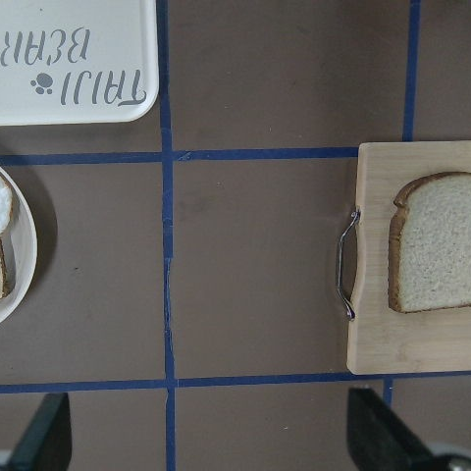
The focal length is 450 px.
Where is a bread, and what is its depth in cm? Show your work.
Location: (437, 225)
Edges: (436, 174), (436, 308)
Span in the image = 308 - 174 = 134 px
Real span ≈ 13.5 cm
Depth = focal length · real span / span in the image = 450 · 13.5 / 134 = 45.3 cm
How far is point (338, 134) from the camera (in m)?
0.447
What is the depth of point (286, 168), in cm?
45.1
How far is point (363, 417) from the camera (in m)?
0.133
